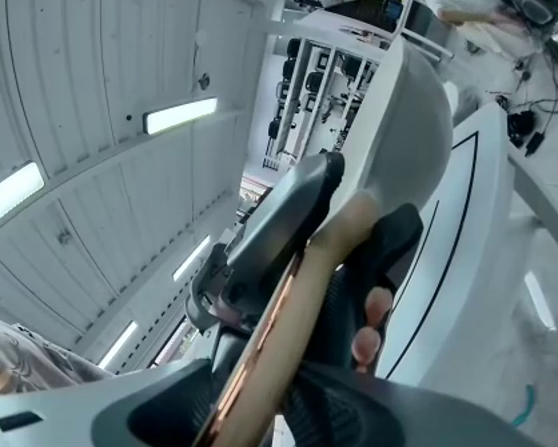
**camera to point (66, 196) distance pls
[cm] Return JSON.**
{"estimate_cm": 118.9}

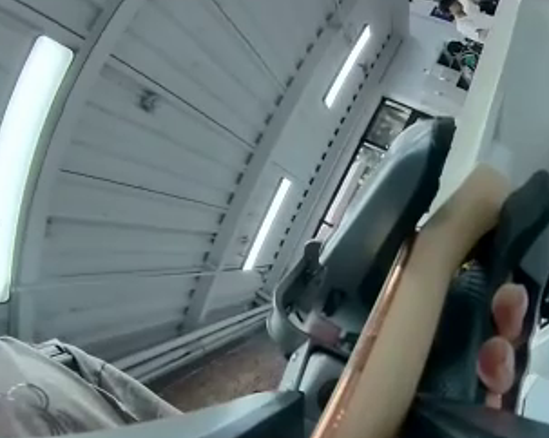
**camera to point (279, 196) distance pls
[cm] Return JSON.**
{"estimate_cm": 317.9}

